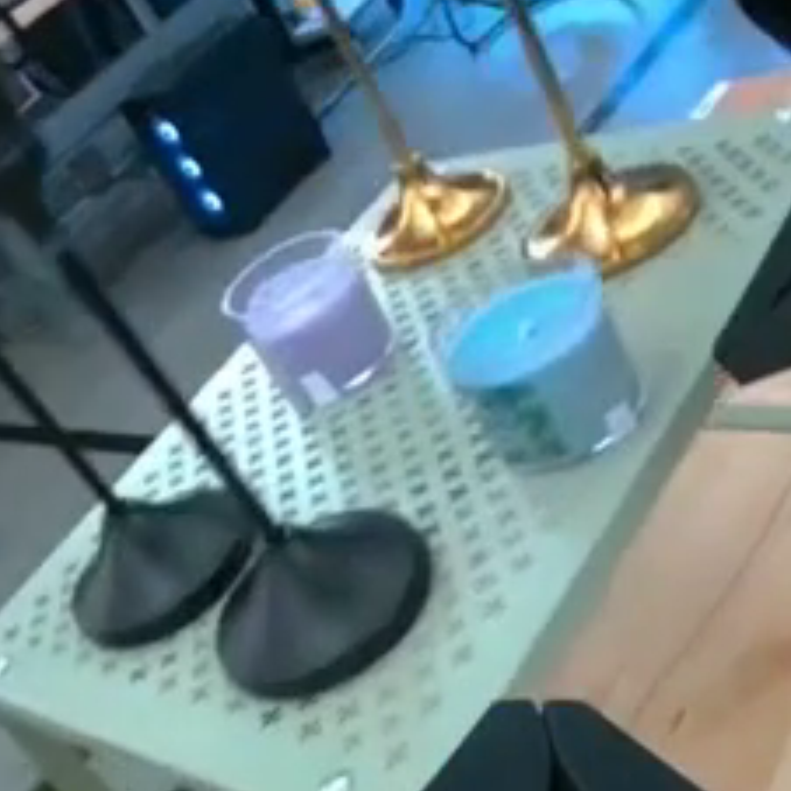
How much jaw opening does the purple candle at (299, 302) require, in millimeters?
The purple candle at (299, 302): about 47 millimeters.

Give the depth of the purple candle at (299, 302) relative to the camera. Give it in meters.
That's 0.412 meters.

